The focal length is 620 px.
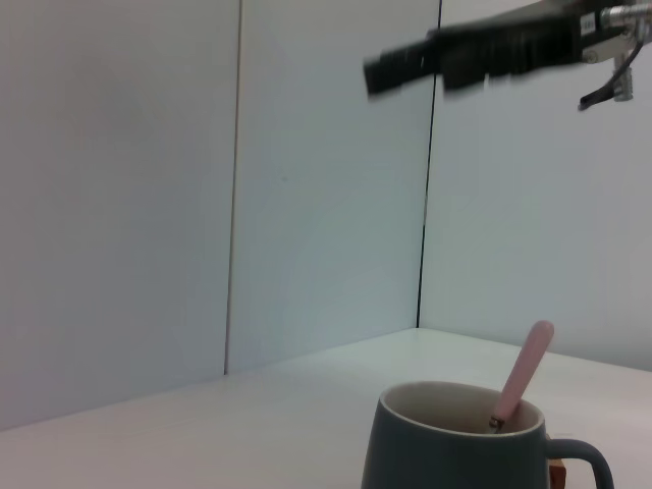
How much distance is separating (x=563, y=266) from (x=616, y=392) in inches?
8.99

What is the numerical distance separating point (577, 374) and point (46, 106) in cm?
64.0

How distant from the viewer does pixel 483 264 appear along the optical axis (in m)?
0.930

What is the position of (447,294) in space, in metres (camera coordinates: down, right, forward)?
(0.074, 0.200, 0.965)

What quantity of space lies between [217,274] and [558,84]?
54.6 cm

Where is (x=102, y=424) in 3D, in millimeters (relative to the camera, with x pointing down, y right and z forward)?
(144, -176, 509)

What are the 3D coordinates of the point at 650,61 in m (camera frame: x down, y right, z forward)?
(-0.235, 0.418, 0.790)

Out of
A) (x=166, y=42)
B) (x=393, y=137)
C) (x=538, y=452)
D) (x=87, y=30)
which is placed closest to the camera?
(x=538, y=452)

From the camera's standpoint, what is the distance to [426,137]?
94.5 centimetres

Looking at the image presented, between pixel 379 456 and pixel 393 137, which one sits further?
pixel 393 137

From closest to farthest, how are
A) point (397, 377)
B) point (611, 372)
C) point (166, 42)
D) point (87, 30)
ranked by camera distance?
1. point (87, 30)
2. point (166, 42)
3. point (397, 377)
4. point (611, 372)

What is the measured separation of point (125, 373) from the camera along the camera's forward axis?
561 millimetres

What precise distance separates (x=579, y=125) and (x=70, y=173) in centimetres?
65.6

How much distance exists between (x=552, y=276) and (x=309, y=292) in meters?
0.358

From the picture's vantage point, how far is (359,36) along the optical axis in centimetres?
77.7

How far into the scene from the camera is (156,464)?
1.441ft

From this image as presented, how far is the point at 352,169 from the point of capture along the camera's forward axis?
79.9 centimetres

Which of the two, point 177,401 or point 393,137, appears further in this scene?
point 393,137

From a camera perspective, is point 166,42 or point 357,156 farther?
point 357,156

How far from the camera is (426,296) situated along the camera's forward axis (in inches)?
38.82

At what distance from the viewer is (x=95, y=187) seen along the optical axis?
20.19 inches

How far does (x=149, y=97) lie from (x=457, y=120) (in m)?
0.539

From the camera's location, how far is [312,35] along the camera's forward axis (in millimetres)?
707
